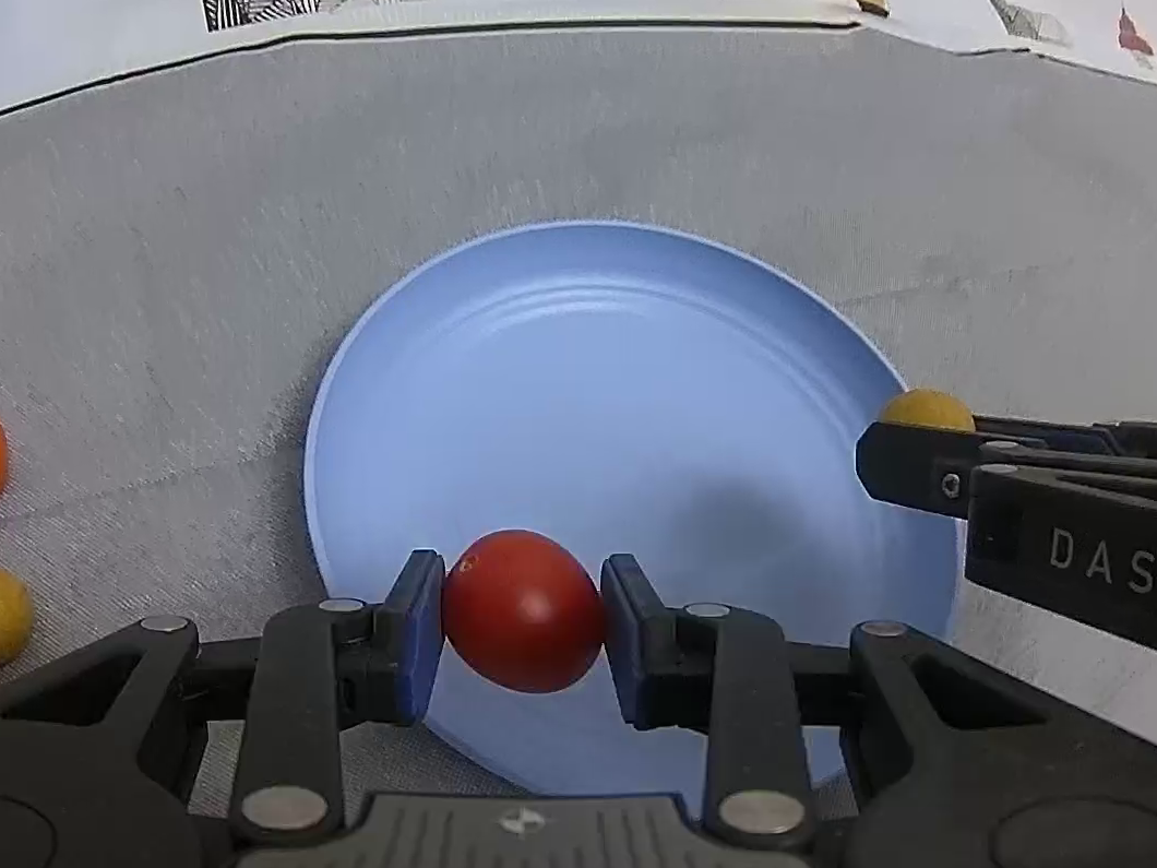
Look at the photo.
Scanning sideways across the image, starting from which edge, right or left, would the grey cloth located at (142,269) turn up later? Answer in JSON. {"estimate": "right"}
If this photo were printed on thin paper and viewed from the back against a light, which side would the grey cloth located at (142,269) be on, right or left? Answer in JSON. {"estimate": "right"}
